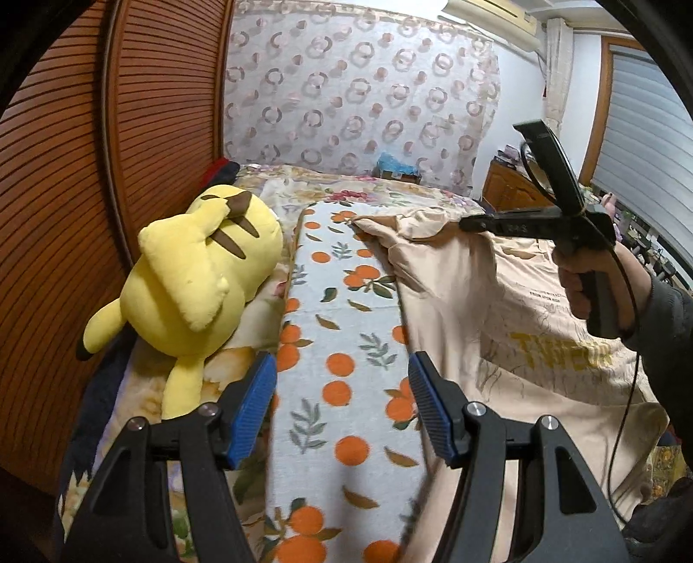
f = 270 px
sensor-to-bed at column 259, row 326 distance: 51.0 cm.
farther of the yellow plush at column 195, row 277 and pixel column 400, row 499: The yellow plush at column 195, row 277.
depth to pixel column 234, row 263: 46.1 cm.
